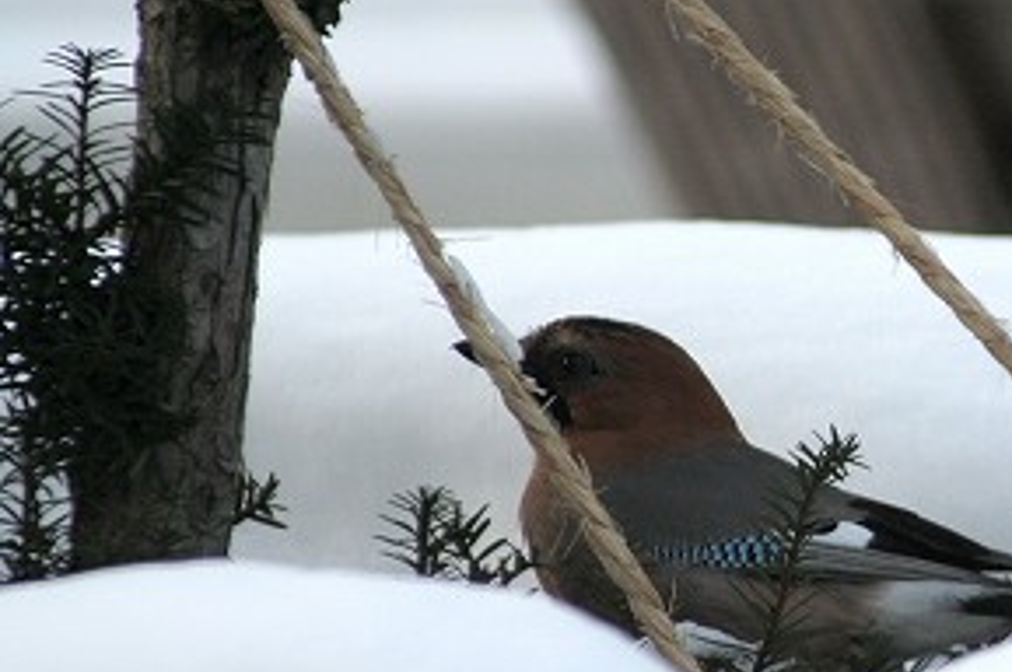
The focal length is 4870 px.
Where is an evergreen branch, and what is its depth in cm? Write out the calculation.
Position in the image: (449, 540)
Opposite edges: (383, 516), (523, 572)
Size in the image = √((523 − 383)² + (572 − 516)²) = 151 px
Actual size ≈ 7.2 cm
Distance = focal length × actual size ÷ size in the image = 4870 × 7.2 ÷ 151 = 232.2 cm
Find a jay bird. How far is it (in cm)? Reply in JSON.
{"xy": [744, 516], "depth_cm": 243.3}
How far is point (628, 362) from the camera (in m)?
2.561
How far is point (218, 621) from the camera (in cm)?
171.4
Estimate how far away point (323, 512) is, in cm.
259.0
